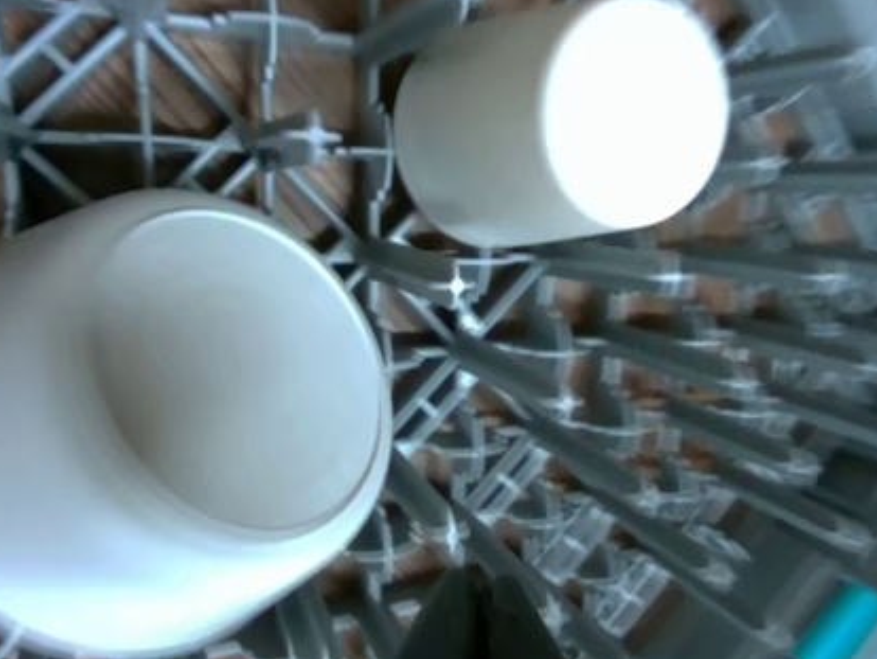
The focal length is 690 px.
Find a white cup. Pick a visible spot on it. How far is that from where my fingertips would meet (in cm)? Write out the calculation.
Where the fingertips would meet: pixel (473, 603), depth ≈ 9.5 cm
White cup: pixel (136, 388), depth ≈ 14.7 cm
Ahead = object depth - fingertip depth = 14.7 - 9.5 = 5.2 cm
Right of the fingertips ≈ -7.3 cm
Down from the fingertips ≈ -2.8 cm
Straight-line distance = sqrt(ahead^2 + right^2 + down^2) = sqrt(5.2^2 + (-7.3)^2 + (-2.8)^2) = 9.4 cm
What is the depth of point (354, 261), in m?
0.250
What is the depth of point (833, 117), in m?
0.324
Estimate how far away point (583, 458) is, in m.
0.263
